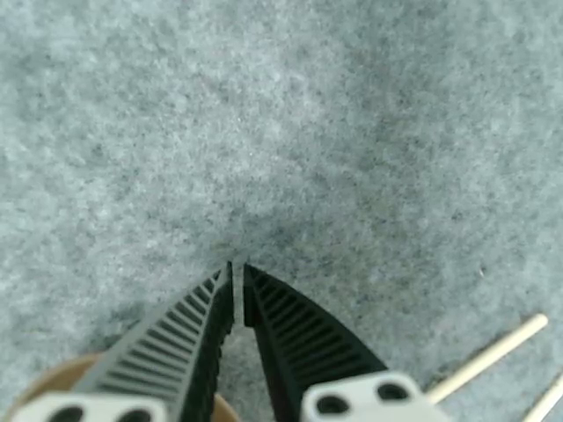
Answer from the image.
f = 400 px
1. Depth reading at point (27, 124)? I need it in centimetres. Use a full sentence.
The range from the camera to point (27, 124) is 12.0 cm.
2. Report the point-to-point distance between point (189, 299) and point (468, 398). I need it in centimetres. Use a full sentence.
The distance of point (189, 299) from point (468, 398) is about 14.2 cm.
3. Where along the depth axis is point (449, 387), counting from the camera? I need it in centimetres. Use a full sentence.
The camera sees point (449, 387) at a depth of 17.0 cm.
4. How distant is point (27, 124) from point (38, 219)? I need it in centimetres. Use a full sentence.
The distance of point (38, 219) from point (27, 124) is about 3.0 cm.
